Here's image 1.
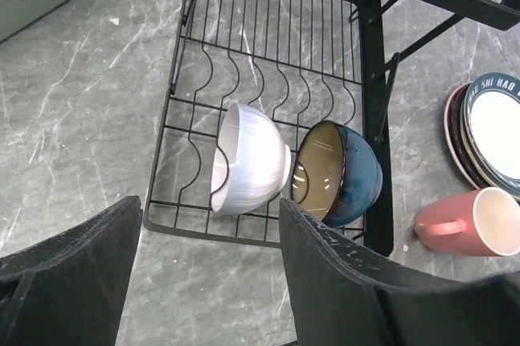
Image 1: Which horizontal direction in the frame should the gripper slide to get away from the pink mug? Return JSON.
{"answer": "left"}
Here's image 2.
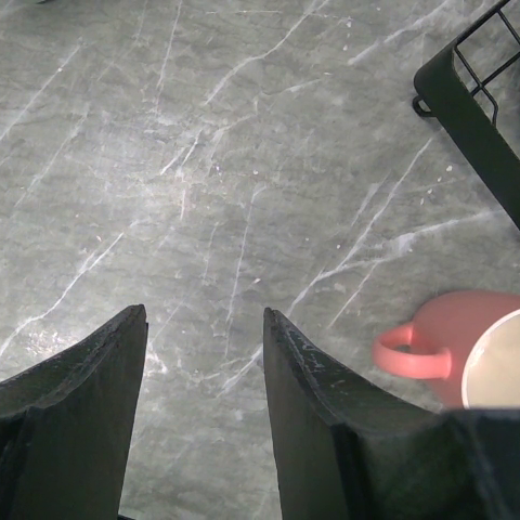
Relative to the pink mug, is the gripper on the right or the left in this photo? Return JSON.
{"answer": "left"}
